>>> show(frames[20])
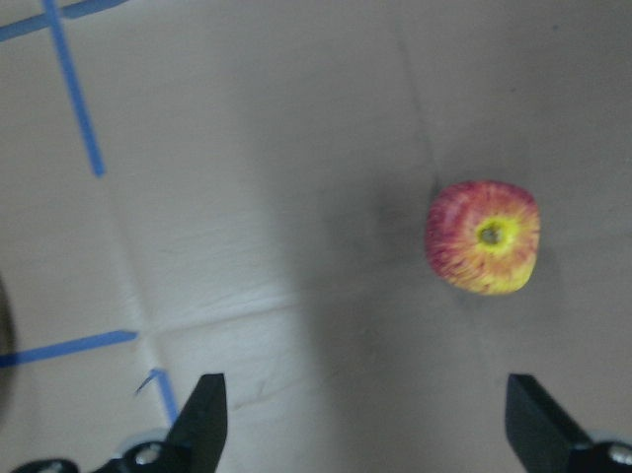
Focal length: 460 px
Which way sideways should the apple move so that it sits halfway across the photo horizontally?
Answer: left
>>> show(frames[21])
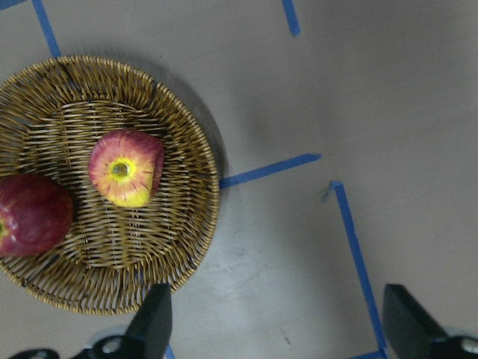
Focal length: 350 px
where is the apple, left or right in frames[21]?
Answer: left
